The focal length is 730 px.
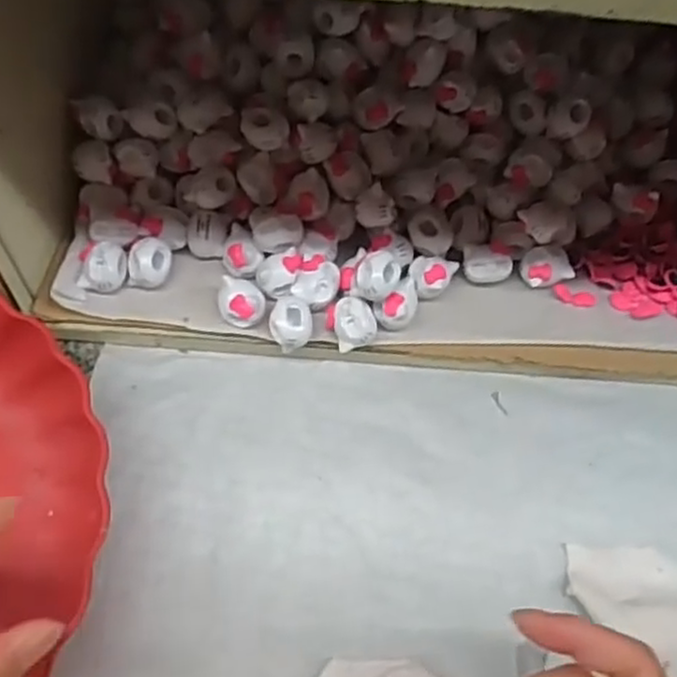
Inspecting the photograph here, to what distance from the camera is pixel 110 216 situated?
1.248 feet

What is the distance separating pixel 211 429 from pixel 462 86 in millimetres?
222

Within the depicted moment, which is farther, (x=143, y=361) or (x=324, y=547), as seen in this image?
(x=143, y=361)

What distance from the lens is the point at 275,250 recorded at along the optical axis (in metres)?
0.373

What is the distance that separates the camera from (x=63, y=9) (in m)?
0.358

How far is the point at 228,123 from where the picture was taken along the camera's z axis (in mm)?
385

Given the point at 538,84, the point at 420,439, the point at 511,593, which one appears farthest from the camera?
the point at 538,84

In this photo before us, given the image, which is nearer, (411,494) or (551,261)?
(411,494)

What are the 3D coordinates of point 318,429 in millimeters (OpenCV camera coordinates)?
(-10, 44, 357)

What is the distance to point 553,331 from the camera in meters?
0.381

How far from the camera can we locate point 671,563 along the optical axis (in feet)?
1.090

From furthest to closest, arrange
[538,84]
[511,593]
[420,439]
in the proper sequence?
[538,84] → [420,439] → [511,593]

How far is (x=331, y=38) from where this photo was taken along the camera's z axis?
1.247 ft

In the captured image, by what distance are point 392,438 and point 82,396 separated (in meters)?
0.145

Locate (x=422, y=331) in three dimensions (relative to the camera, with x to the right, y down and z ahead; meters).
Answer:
(0.044, -0.004, 0.375)

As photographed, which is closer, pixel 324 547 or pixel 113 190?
pixel 324 547

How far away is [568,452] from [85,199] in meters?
0.283

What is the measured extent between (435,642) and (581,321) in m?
0.181

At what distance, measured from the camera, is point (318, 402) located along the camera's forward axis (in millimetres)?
363

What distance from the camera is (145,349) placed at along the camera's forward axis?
373 mm

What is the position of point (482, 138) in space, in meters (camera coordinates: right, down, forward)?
(0.079, -0.110, 0.394)

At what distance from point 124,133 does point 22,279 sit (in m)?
0.096

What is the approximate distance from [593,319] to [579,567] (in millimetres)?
131
